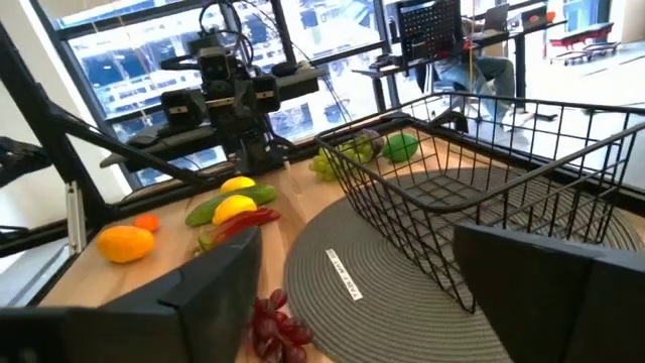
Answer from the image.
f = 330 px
Given the location of the orange-yellow fruit located at (124, 241), the move that brings the yellow lemon located at (236, 205) there in camera terms is 167 millimeters to the left, 55 millimeters down and 23 millimeters back.
Toward the orange-yellow fruit located at (124, 241), the green fruit located at (401, 145) must move in the image in this vertical direction: down.
Moving the green fruit located at (401, 145) over to the orange-yellow fruit located at (124, 241) requires a horizontal shift in the frame to the left.
